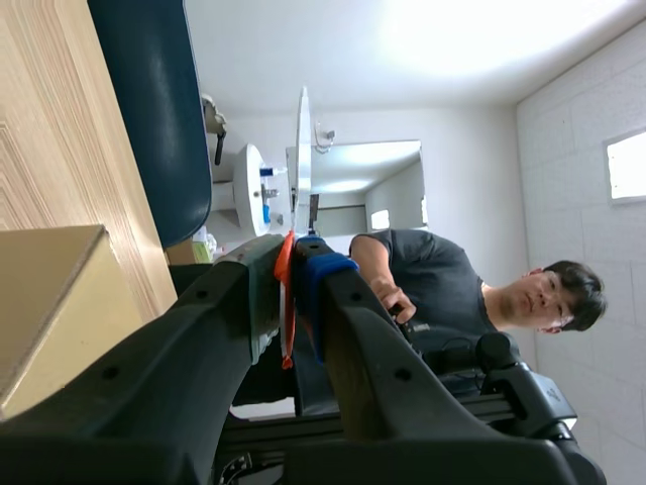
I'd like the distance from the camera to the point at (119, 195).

Roughly 44.0 cm

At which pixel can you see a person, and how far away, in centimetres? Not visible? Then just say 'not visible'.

(433, 282), 109.5 cm

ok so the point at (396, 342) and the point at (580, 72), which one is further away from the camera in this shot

The point at (580, 72)

